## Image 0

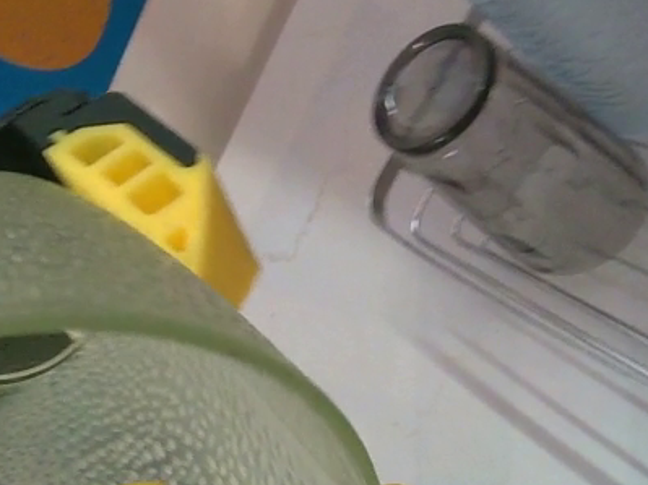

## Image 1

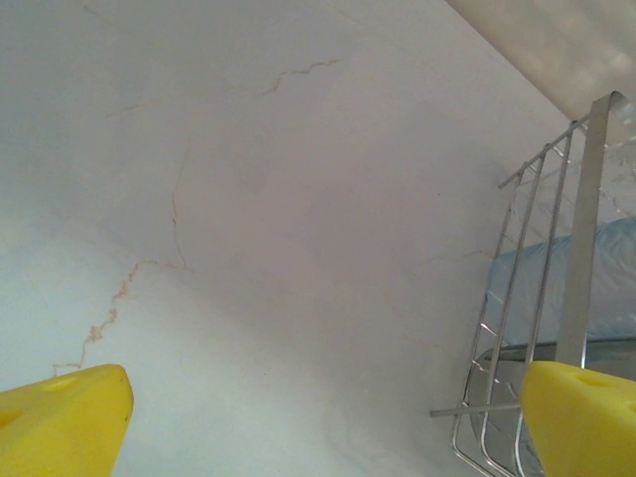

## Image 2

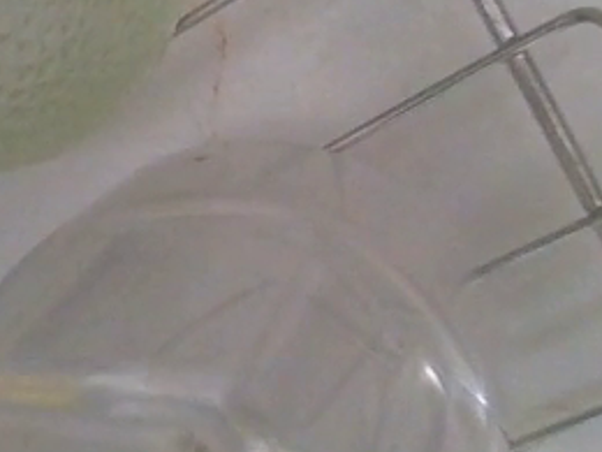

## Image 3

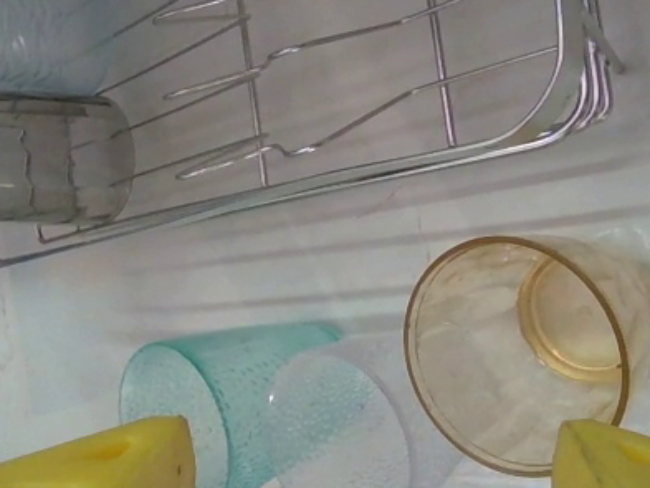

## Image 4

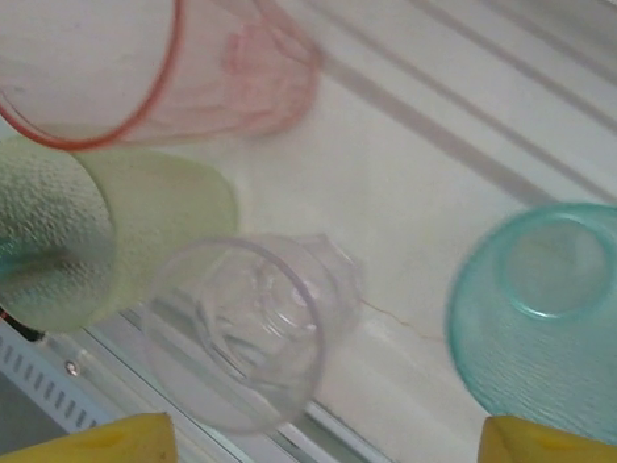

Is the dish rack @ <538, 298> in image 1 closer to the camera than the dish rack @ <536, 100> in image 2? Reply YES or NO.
NO

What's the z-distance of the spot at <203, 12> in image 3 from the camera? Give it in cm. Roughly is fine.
38 cm

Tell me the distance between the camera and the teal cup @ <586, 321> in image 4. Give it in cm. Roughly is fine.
15 cm

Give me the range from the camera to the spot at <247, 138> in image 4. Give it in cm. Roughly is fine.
29 cm

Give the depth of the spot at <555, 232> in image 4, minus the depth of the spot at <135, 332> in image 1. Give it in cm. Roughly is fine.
-5 cm

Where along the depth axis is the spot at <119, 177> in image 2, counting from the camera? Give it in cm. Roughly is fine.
18 cm

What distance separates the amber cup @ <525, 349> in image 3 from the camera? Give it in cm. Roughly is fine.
26 cm

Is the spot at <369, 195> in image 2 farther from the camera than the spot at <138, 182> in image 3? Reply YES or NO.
NO

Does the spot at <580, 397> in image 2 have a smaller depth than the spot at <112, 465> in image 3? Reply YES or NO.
NO

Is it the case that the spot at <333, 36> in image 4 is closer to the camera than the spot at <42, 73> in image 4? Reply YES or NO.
NO

